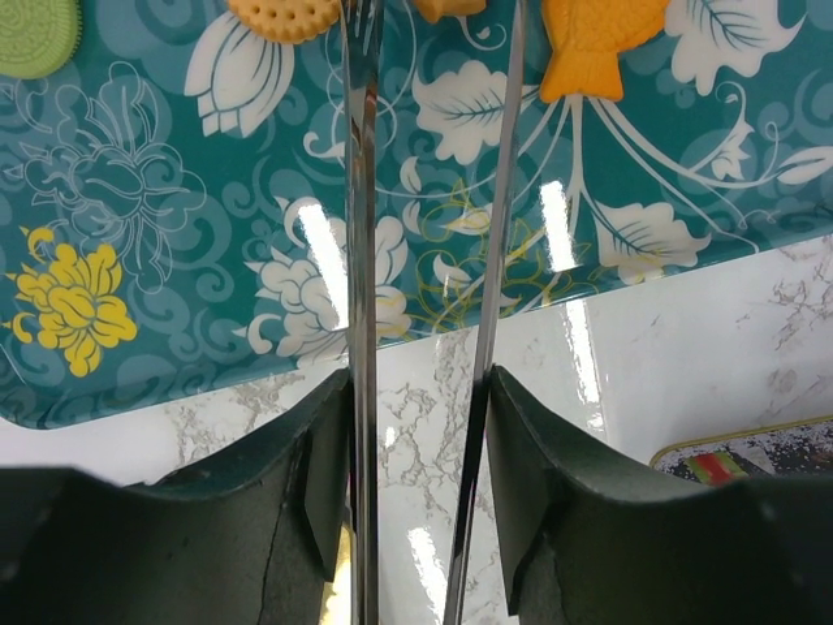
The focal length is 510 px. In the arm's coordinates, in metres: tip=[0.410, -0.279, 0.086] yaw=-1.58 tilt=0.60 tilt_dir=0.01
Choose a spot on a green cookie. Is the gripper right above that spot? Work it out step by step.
Green cookie: at (39, 29)
Spot straight below the gripper: (422, 321)
Error right in the picture ~ -0.130 m
Error up in the picture ~ 0.106 m
Picture right, in the arm's axes = (cos(yaw), sin(yaw)) = (cos(-1.58), sin(-1.58)) = (-0.009, -1.000)
Picture up, in the arm's axes = (-sin(yaw), cos(yaw)) = (1.000, -0.009)
Move = error right * picture right + error up * picture up = -0.130 * (-0.009, -1.000) + 0.106 * (1.000, -0.009) = (0.107, 0.129) m
New position = tip + move = (0.410, -0.279) + (0.107, 0.129) = (0.517, -0.150) m
Length of the move = sqrt(0.107**2 + 0.129**2) = 0.168 m
Lined up (within 0.02 m)? 0.168 >= 0.02, so no
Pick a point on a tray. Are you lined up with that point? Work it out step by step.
Tray: at (172, 166)
Spot straight below the gripper: (422, 321)
Error right in the picture ~ -0.096 m
Error up in the picture ~ 0.061 m
Picture right, in the arm's axes = (cos(yaw), sin(yaw)) = (cos(-1.58), sin(-1.58)) = (-0.009, -1.000)
Picture up, in the arm's axes = (-sin(yaw), cos(yaw)) = (1.000, -0.009)
Move = error right * picture right + error up * picture up = -0.096 * (-0.009, -1.000) + 0.061 * (1.000, -0.009) = (0.062, 0.095) m
New position = tip + move = (0.410, -0.279) + (0.062, 0.095) = (0.472, -0.184) m
Length of the move = sqrt(0.062**2 + 0.095**2) = 0.113 m
Lined up (within 0.02 m)? 0.113 >= 0.02, so no
